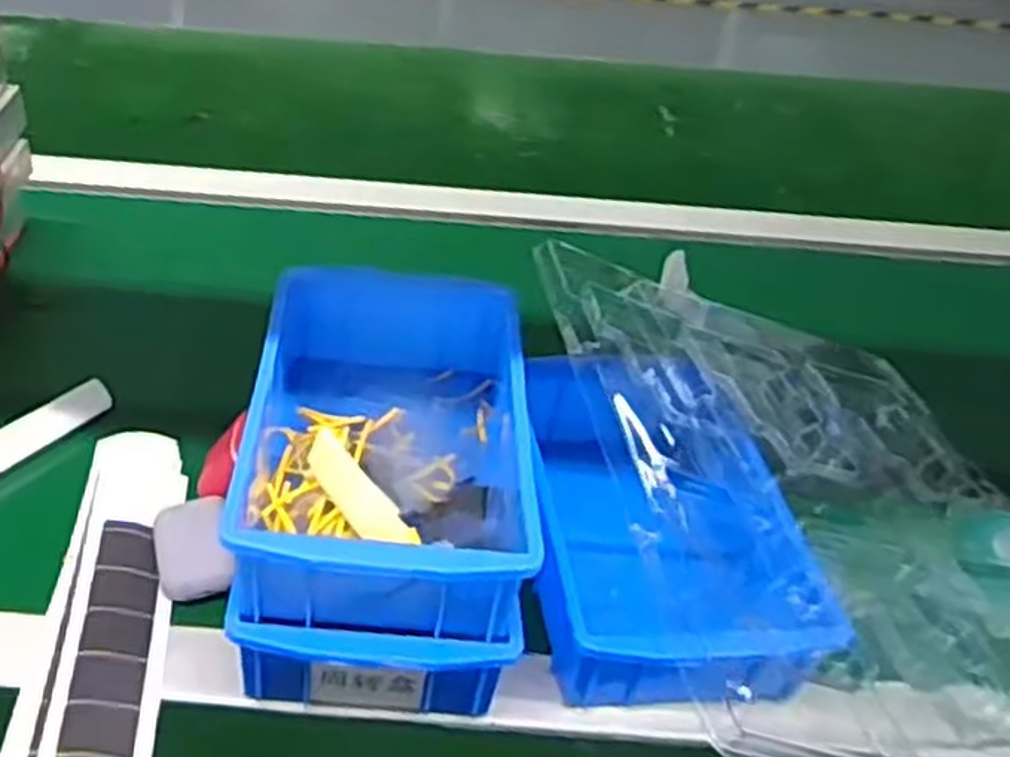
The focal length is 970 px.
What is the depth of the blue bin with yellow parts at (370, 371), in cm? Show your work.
Endpoints: (377, 269), (377, 632)
True size ≈ 18.4 cm
Size in the image = 632 - 269 = 363 px
Depth = focal length · true size / size in the image = 970 · 18.4 / 363 = 49.2 cm
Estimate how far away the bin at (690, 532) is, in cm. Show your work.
Endpoints: (685, 370), (685, 702)
True size ≈ 18.4 cm
Size in the image = 702 - 370 = 332 px
Depth = focal length · true size / size in the image = 970 · 18.4 / 332 = 53.8 cm
